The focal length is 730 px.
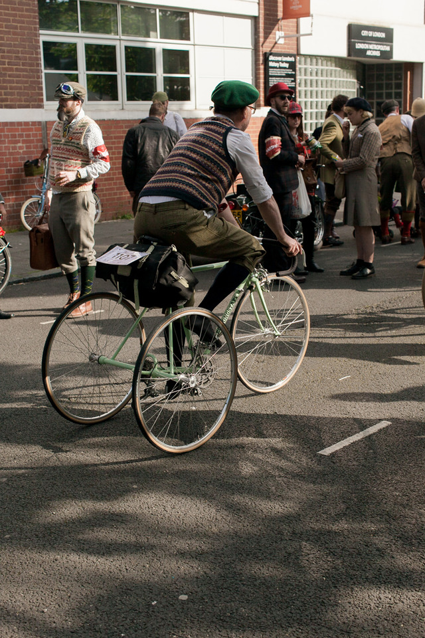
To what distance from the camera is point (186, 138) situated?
4.17 metres

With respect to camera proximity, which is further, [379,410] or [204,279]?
[204,279]

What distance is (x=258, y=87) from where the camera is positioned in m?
17.9

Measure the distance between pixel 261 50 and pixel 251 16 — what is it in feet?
2.67

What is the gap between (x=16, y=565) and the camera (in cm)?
298

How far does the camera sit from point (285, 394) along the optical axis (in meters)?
4.98

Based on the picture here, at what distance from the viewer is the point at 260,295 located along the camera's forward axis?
473cm

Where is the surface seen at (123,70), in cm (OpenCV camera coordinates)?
(-183, -508, 1484)

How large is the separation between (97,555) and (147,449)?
111 cm

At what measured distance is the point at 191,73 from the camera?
1633cm

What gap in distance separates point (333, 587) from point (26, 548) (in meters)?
1.30

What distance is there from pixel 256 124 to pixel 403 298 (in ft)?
36.6

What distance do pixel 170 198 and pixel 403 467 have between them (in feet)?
6.33

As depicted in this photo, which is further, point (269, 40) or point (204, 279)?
point (269, 40)

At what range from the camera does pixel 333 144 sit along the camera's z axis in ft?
34.4

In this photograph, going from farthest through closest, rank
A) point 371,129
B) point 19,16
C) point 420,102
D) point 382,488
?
point 19,16 > point 420,102 > point 371,129 > point 382,488

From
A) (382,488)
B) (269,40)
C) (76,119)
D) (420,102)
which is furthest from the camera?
(269,40)

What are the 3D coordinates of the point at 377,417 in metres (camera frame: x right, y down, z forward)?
(1.03, 0.61, 4.55)

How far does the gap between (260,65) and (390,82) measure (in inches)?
327

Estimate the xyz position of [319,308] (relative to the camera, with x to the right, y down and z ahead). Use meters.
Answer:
(1.09, -0.11, 7.39)

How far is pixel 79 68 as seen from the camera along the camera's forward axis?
551 inches

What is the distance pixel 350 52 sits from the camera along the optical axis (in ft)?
69.6

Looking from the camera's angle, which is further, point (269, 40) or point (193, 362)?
point (269, 40)
